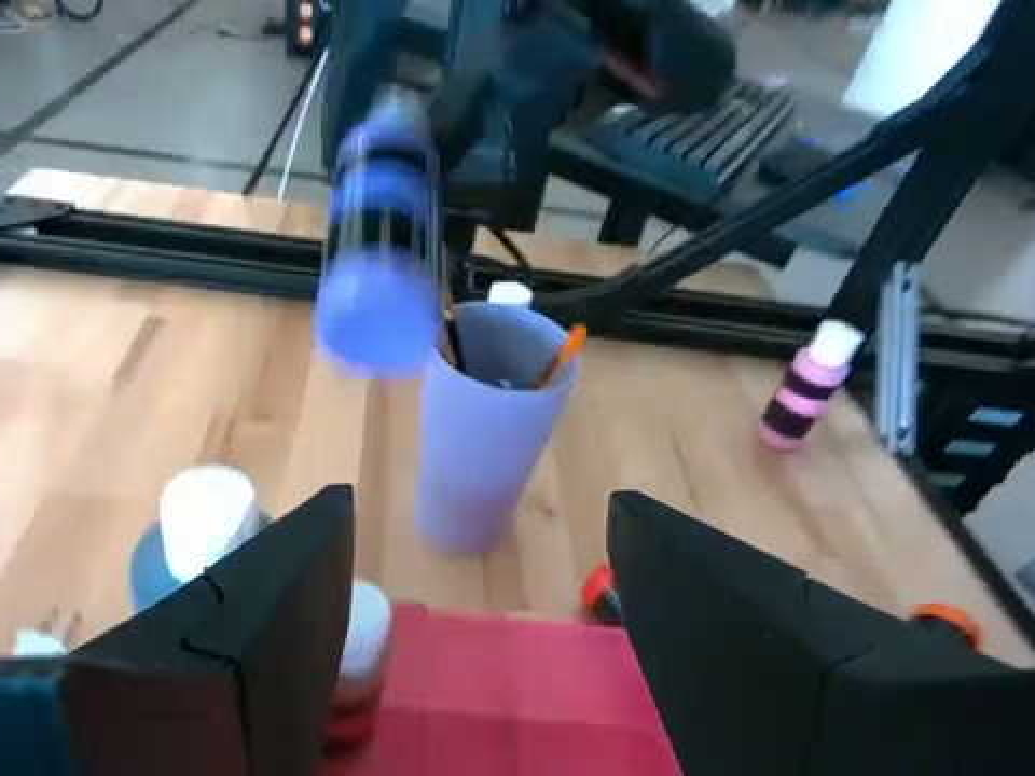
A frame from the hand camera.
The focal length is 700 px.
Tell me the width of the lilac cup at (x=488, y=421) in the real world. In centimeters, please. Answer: 6.6
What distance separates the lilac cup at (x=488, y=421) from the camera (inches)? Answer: 13.2
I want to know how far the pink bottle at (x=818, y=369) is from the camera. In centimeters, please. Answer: 47.7
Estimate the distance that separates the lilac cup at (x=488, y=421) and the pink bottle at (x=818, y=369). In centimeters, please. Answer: 28.1
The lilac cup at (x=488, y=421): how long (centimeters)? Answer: 14.2
